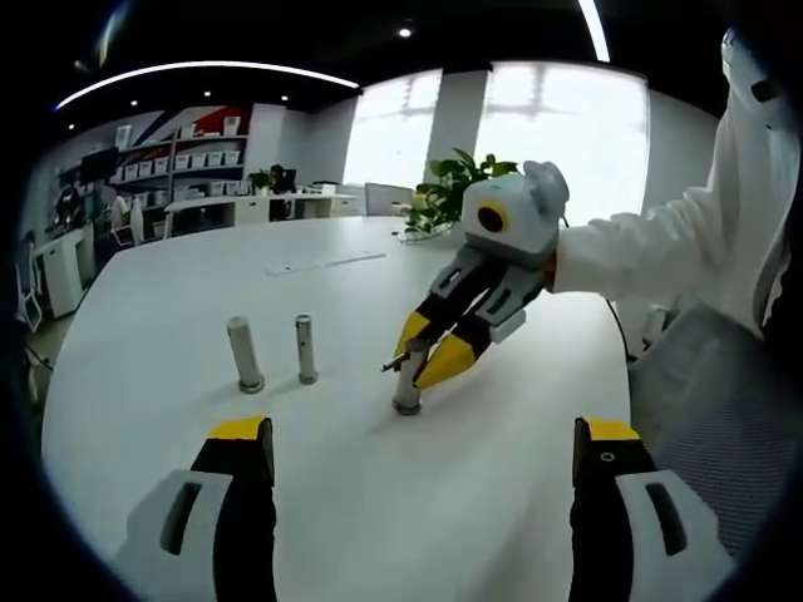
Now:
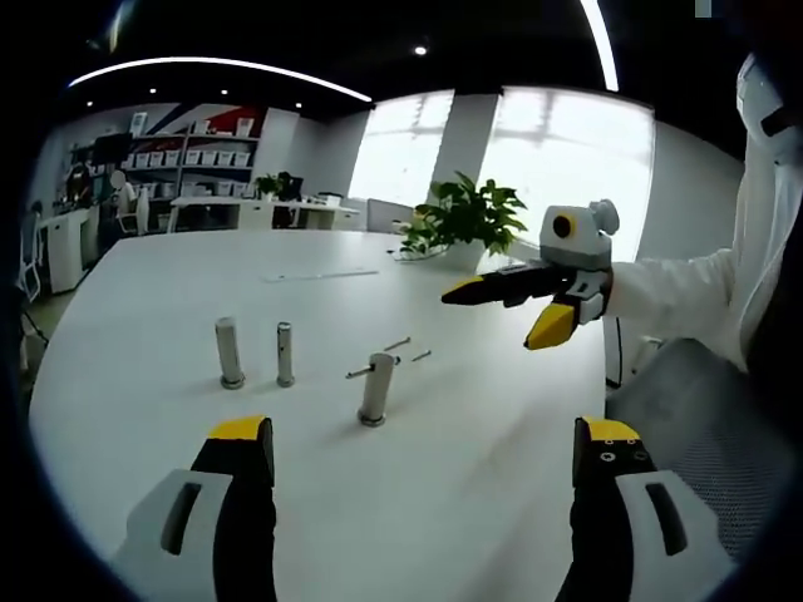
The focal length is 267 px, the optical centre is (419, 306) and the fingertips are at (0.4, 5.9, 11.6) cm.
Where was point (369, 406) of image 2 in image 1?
[404, 395]
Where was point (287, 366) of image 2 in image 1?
[310, 362]
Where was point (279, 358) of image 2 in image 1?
[300, 353]
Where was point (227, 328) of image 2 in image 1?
[240, 328]
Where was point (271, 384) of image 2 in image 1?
[293, 382]
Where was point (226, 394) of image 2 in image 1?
[245, 398]
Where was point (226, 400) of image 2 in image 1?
[245, 405]
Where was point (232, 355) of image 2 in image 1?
[248, 356]
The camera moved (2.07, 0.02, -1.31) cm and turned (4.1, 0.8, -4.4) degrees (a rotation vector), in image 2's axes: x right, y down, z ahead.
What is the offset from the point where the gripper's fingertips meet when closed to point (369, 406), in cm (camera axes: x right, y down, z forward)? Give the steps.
Match in image 1: (404, 395)
Lens distortion: too large to triangulate
Depth ~ 20.9 cm
Right of the camera ~ -4.2 cm
Down from the camera ~ 8.4 cm
From the fingertips = (right, down, depth) - fingertips = (-4.2, 8.4, 20.9) - (0.4, 5.9, 11.6) = (-4.6, 2.5, 9.3) cm
Would the fingertips close on that exact spot? no
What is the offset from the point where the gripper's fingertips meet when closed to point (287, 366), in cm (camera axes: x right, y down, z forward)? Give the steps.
Match in image 1: (310, 362)
Lens distortion: too large to triangulate
Depth ~ 22.1 cm
Right of the camera ~ -12.2 cm
Down from the camera ~ 5.6 cm
From the fingertips = (right, down, depth) - fingertips = (-12.2, 5.6, 22.1) - (0.4, 5.9, 11.6) = (-12.6, -0.3, 10.5) cm
Would the fingertips close on that exact spot? no
